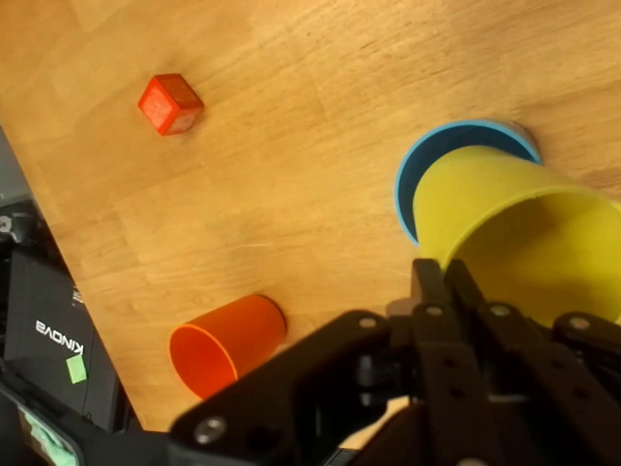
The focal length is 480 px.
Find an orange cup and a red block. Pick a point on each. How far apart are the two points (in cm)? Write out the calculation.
Orange cup: pixel (229, 339), depth: about 38.2 cm
Red block: pixel (171, 106), depth: about 38.9 cm
Difference across the image: about 19.6 cm
Depth difference = 38.9 - 38.2 = 0.7 cm
Distance = sqrt(difference across the image^2 + depth difference^2) = sqrt(19.6^2 + 0.7^2) = 19.6 cm
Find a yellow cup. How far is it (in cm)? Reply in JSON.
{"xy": [546, 239], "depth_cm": 20.5}
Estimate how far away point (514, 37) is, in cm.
28.0
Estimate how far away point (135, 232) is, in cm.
51.4
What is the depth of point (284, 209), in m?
0.406
